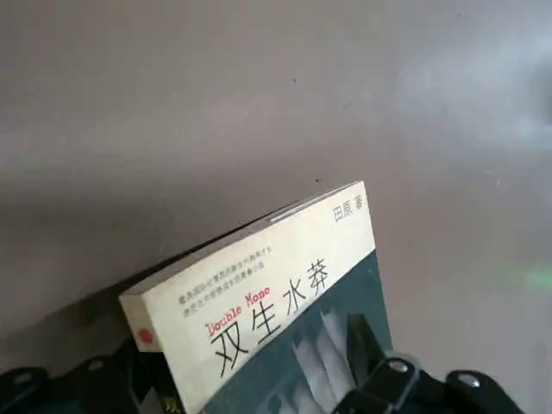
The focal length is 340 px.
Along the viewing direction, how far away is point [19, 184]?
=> 117 millimeters
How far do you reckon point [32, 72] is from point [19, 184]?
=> 41 millimeters
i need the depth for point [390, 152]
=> 276 millimeters
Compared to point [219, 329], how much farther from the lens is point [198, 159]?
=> 30 millimeters
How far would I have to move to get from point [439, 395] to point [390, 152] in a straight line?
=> 215 millimeters
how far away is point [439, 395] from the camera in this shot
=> 93 millimeters
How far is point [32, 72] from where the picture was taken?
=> 120 millimeters
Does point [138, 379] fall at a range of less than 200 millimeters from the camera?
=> yes
